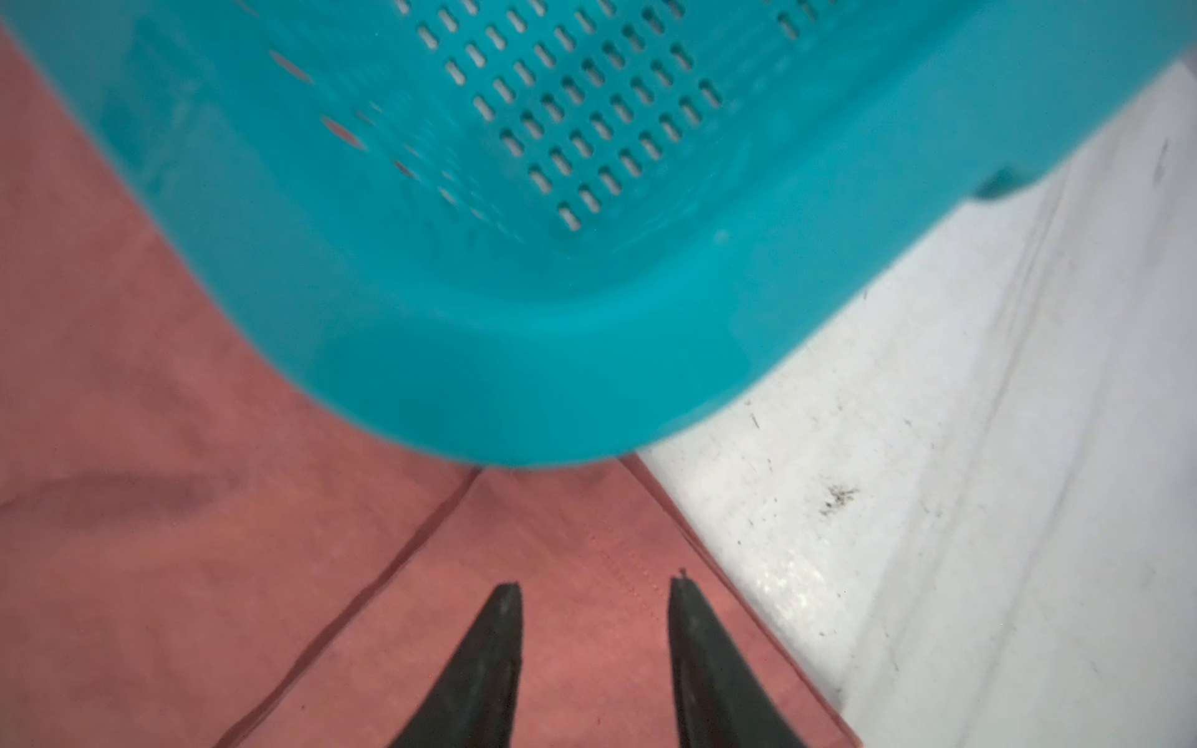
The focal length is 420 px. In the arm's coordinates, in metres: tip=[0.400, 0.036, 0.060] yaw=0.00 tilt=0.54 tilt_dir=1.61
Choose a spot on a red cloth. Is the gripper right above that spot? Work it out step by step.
Red cloth: pixel (251, 567)
Spot straight below the gripper: (596, 544)
Offset right in the image ~ -0.113 m
Offset up in the image ~ -0.008 m
Image right, in the arm's axes = (cos(yaw), sin(yaw)) = (cos(0.00), sin(0.00)) = (1.000, 0.000)
Image up, in the arm's axes = (-sin(yaw), cos(yaw)) = (0.000, 1.000)
Move = offset right * image right + offset up * image up = -0.113 * (1.000, 0.000) + (-0.008) * (0.000, 1.000) = (-0.113, -0.008) m
New position = tip + move = (0.400, 0.036) + (-0.113, -0.008) = (0.287, 0.028) m
Length of the move = sqrt((-0.113)**2 + (-0.008)**2) = 0.113 m
Lined up (within 0.02 m)? 0.113 >= 0.02, so no
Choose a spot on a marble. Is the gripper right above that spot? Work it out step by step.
Marble: pixel (937, 497)
Spot straight below the gripper: (596, 544)
Offset right in the image ~ 0.116 m
Offset up in the image ~ 0.015 m
Image right, in the arm's axes = (cos(yaw), sin(yaw)) = (cos(0.00), sin(0.00)) = (1.000, 0.000)
Image up, in the arm's axes = (-sin(yaw), cos(yaw)) = (0.000, 1.000)
Move = offset right * image right + offset up * image up = 0.116 * (1.000, 0.000) + 0.015 * (0.000, 1.000) = (0.116, 0.015) m
New position = tip + move = (0.400, 0.036) + (0.116, 0.015) = (0.516, 0.051) m
Length of the move = sqrt(0.116**2 + 0.015**2) = 0.117 m
Lined up (within 0.02 m)? 0.117 >= 0.02, so no
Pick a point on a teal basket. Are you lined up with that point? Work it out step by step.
Teal basket: pixel (496, 131)
Spot straight below the gripper: (596, 544)
Offset right in the image ~ -0.036 m
Offset up in the image ~ 0.130 m
Image right, in the arm's axes = (cos(yaw), sin(yaw)) = (cos(0.00), sin(0.00)) = (1.000, 0.000)
Image up, in the arm's axes = (-sin(yaw), cos(yaw)) = (0.000, 1.000)
Move = offset right * image right + offset up * image up = -0.036 * (1.000, 0.000) + 0.130 * (0.000, 1.000) = (-0.036, 0.130) m
New position = tip + move = (0.400, 0.036) + (-0.036, 0.130) = (0.364, 0.166) m
Length of the move = sqrt((-0.036)**2 + 0.130**2) = 0.135 m
Lined up (within 0.02 m)? 0.135 >= 0.02, so no
